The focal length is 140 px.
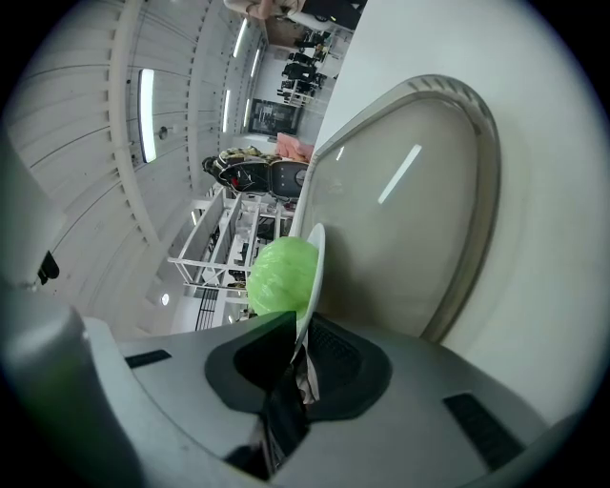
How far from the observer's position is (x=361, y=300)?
0.310 feet

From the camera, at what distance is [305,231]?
0.25 m

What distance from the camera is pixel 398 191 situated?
0.07 m

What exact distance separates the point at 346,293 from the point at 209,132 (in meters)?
5.20

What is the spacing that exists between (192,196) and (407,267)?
4.28 metres

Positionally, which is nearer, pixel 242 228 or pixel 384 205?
pixel 384 205

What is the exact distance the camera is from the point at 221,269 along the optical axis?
1.68 m

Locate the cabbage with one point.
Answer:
[279,274]

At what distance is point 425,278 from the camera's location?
5.2 cm

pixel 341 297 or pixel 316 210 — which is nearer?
pixel 341 297

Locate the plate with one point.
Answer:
(319, 245)

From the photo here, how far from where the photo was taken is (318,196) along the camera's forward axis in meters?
0.20

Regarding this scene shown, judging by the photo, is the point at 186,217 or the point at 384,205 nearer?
the point at 384,205

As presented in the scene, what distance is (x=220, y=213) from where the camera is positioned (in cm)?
282.2

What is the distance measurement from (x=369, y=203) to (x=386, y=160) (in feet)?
0.10

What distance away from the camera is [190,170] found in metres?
2.81

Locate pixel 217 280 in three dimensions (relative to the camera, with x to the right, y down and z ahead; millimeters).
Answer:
(-1238, 561, 1867)

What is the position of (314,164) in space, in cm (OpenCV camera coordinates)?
(1.9, -13.5, 23.1)

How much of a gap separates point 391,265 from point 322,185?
0.15 m
